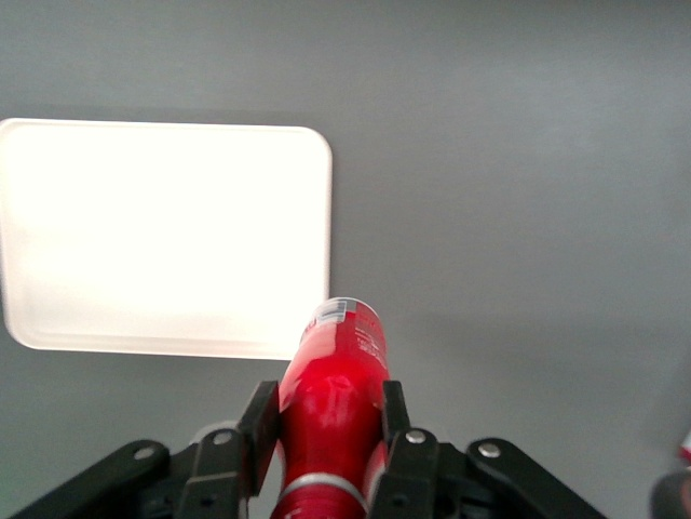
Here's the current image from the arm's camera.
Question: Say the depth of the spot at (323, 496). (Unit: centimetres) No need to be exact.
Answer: ~11cm

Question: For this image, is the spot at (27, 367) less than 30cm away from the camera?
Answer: no

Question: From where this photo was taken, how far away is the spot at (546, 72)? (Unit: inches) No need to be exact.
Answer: ~18in

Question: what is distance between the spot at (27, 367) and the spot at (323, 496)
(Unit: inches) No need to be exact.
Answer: ~22in

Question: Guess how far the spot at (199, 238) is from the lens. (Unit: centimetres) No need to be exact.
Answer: ~48cm

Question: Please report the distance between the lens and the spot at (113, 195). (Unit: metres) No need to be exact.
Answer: ~0.47m

